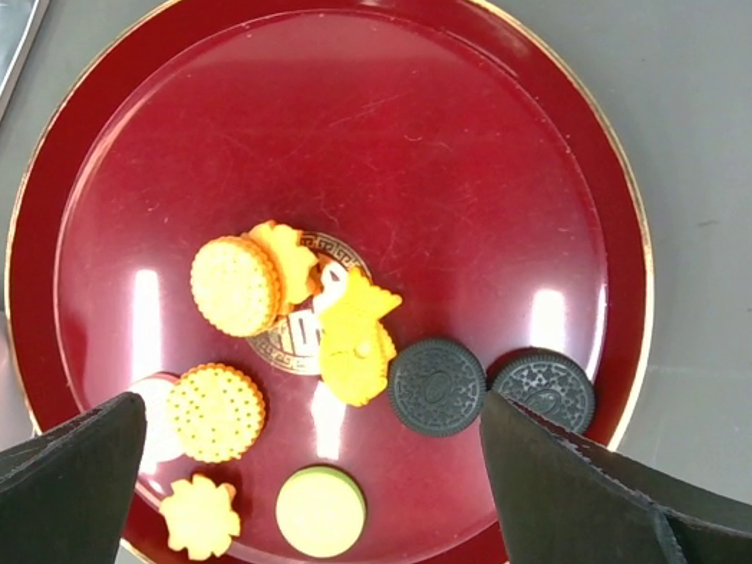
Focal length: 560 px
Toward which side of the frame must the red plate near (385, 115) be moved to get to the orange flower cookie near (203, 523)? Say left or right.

left

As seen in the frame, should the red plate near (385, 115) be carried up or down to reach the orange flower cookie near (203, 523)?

down

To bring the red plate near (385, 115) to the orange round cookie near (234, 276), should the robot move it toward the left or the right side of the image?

left

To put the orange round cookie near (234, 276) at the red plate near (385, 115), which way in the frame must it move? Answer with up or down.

up

